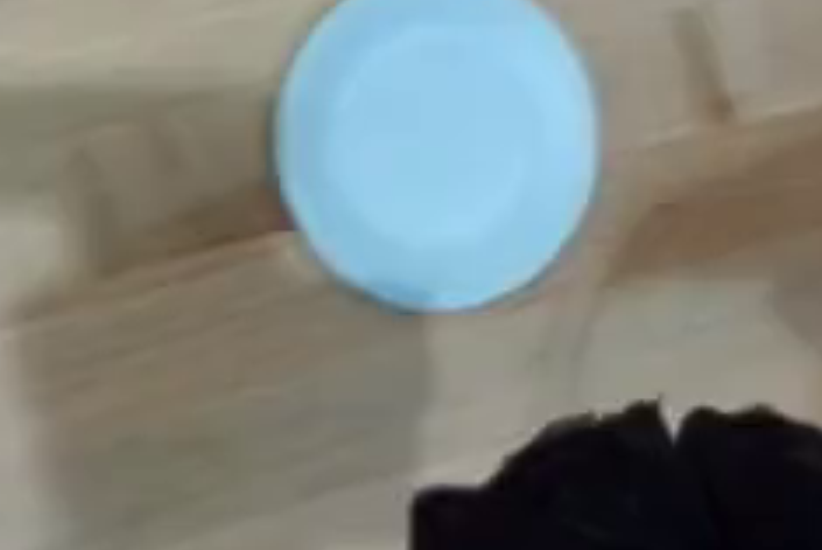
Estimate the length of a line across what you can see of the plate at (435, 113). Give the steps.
Real span ≈ 11.4 cm
Edge pixels: (278, 140), (596, 140)
Span in the image = 596 − 278 = 318 px
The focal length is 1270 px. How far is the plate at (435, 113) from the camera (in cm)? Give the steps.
Depth = focal length × real span / span in the image = 1270 × 11.4 / 318 = 45.5 cm
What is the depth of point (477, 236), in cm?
44.3
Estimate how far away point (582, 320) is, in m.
0.46
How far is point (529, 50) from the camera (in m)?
0.44
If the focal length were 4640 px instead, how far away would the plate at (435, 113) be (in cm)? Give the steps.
Depth = focal length × real span / span in the image = 4640 × 11.4 / 318 = 166.3 cm
